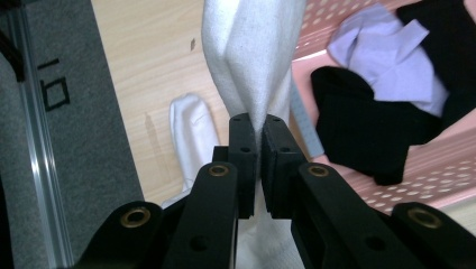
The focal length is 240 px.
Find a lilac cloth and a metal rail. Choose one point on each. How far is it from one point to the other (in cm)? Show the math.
Lilac cloth: at (387, 50), depth ~ 26.5 cm
Metal rail: at (36, 139), depth ~ 98.4 cm
Difference across the image ~ 99.2 cm
Depth difference = 98.4 - 26.5 = 71.9 cm
Distance = sqrt(difference across the image**2 + depth difference**2) = sqrt(99.2**2 + 71.9**2) = 122.5 cm
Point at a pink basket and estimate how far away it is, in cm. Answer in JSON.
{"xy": [414, 168], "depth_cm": 26.0}
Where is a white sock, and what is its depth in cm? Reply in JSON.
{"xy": [255, 62], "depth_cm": 10.0}
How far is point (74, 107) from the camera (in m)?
1.004
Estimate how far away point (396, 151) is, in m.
0.251
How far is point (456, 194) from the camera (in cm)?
18.5
